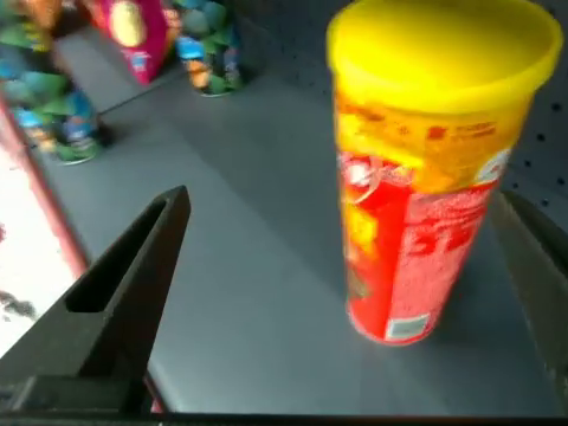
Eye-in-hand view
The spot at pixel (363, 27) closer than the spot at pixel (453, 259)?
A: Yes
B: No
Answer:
A
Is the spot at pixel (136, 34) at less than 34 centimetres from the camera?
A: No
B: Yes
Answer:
A
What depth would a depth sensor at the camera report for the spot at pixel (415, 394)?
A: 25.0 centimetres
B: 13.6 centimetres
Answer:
A
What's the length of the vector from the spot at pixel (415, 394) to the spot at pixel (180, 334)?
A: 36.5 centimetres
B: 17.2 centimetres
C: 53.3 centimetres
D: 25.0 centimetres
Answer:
B
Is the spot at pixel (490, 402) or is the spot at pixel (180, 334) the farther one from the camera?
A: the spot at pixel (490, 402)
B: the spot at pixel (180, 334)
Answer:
B
